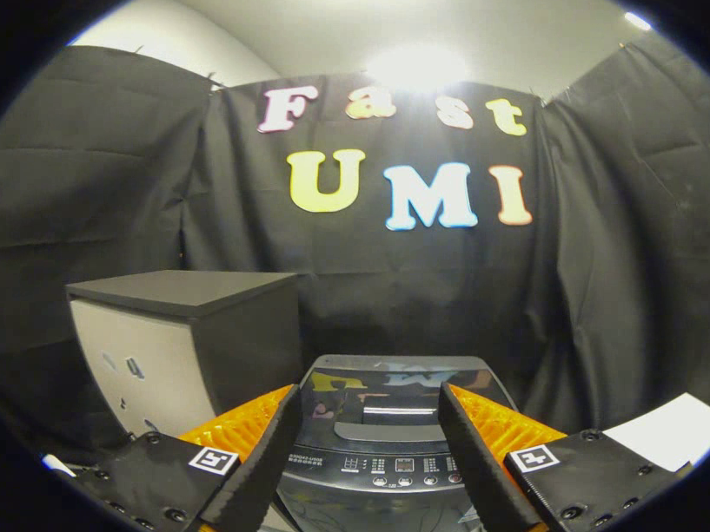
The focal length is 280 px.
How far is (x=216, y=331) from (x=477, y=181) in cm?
113.7

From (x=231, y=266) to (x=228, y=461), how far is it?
111.5 cm

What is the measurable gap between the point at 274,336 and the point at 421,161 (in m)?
1.000

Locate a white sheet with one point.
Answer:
(668, 430)

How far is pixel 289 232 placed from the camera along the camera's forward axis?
3.651ft

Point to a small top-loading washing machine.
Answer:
[381, 440]

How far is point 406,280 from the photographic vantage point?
106.3 centimetres

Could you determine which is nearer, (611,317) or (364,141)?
(611,317)

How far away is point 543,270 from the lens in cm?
101.0

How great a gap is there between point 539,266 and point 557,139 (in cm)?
75.3

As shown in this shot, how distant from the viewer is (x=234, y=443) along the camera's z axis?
79 mm

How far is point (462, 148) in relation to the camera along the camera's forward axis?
1.083 m

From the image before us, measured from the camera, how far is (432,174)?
108.4 cm

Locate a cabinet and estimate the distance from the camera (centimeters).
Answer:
(176,344), 25.3 centimeters

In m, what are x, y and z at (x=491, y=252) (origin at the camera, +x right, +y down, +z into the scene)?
(0.545, -0.065, 1.049)

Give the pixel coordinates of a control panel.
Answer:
(402, 468)

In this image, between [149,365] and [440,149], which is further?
[440,149]

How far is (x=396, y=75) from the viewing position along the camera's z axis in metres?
1.139

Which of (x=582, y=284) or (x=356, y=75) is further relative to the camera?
(x=356, y=75)

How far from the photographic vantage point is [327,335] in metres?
1.075

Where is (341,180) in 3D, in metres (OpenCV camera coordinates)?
(-0.058, -0.405, 1.133)
